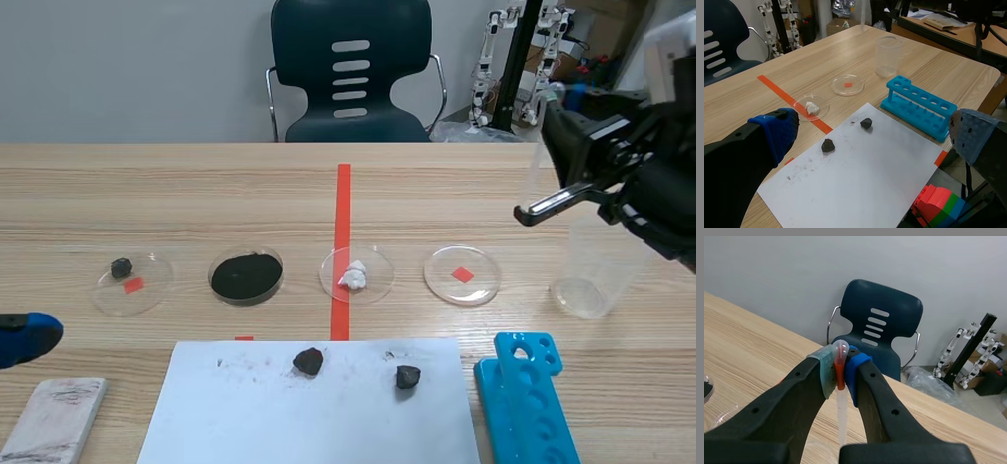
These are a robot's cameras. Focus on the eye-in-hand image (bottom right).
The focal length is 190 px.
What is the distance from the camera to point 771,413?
0.06 metres

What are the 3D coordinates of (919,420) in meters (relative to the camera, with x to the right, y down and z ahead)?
(0.136, 0.157, 0.404)

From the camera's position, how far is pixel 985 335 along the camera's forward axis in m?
1.41

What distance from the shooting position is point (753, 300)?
39.25 inches

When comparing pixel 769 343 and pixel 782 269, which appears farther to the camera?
pixel 782 269

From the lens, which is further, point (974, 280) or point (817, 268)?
point (974, 280)

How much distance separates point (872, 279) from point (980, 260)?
2.385 ft

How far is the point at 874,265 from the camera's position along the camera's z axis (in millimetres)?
1045

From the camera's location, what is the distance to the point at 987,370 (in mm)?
1691

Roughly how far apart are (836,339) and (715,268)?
684 mm

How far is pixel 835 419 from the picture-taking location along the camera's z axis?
14.03 inches

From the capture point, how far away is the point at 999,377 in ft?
5.30

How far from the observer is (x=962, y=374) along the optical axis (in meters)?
1.68

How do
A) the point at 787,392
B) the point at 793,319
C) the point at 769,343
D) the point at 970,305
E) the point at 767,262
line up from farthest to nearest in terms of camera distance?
the point at 970,305 > the point at 793,319 > the point at 767,262 > the point at 769,343 > the point at 787,392

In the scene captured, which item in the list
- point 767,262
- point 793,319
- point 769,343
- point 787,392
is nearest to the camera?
point 787,392

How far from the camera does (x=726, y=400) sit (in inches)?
13.01

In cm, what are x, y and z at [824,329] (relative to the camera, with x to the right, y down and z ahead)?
(-22.4, -13.1, 121.6)

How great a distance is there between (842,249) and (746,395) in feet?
2.82

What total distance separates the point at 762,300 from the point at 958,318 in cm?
139.1

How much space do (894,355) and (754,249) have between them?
906 mm

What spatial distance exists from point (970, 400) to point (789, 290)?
1.74 meters

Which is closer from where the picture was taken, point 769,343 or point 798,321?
point 769,343

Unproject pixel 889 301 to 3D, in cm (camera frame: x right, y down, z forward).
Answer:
(16.9, -25.6, 100.8)
